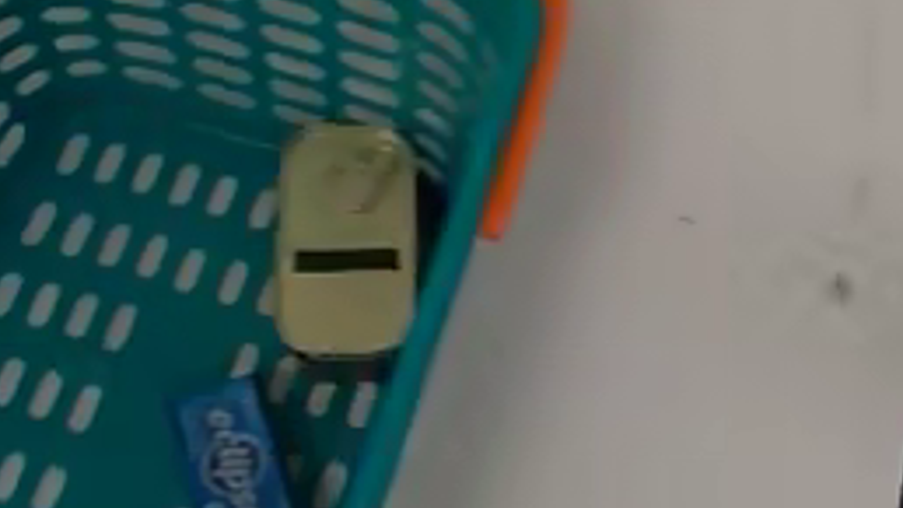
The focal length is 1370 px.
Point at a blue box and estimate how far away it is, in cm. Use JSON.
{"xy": [236, 478], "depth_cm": 55.0}
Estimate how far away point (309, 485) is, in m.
0.570
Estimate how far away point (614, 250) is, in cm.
46.5
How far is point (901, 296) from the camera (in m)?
0.464
